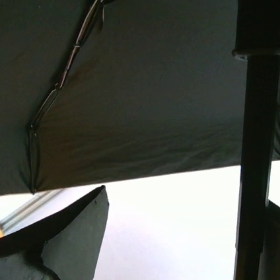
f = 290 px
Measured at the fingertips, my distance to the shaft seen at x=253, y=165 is 0.058 metres.
